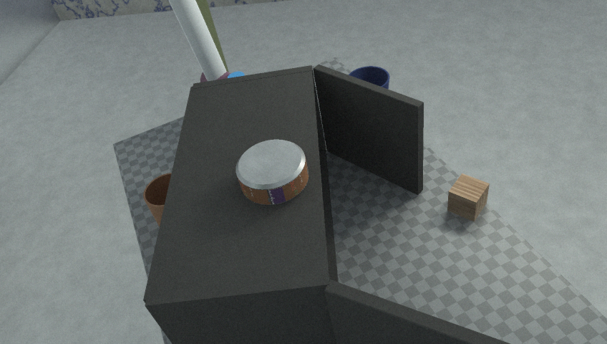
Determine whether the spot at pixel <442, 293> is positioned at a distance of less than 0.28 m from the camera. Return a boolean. false
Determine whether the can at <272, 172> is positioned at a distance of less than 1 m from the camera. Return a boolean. true
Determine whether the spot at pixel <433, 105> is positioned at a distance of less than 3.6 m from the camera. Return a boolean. true
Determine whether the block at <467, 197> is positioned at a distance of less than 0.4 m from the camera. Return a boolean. false
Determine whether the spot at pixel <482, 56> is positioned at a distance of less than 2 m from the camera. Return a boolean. false
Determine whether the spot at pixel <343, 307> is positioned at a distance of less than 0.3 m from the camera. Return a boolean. false
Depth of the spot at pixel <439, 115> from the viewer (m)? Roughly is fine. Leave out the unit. 2.4
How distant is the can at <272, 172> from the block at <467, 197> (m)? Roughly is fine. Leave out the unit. 0.3
